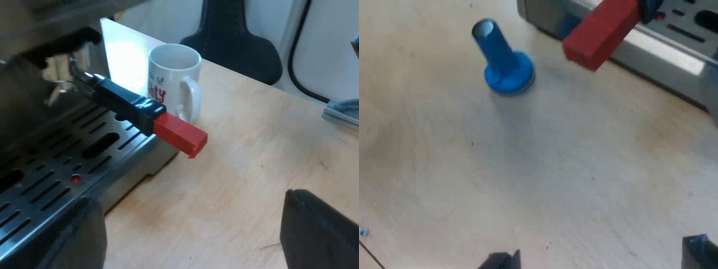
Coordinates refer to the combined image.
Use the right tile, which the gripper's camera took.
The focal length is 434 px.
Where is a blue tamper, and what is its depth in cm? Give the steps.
Position in the image: (502, 60)
Opposite edges: (493, 20), (515, 94)
Apparent size = √((515 - 493)² + (94 - 20)²) = 77 px
Physical size ≈ 7.3 cm
Distance from the camera = focal length × physical size / apparent size = 434 × 7.3 / 77 = 41.1 cm
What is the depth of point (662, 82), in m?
0.389
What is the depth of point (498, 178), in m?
0.408
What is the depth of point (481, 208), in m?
0.398
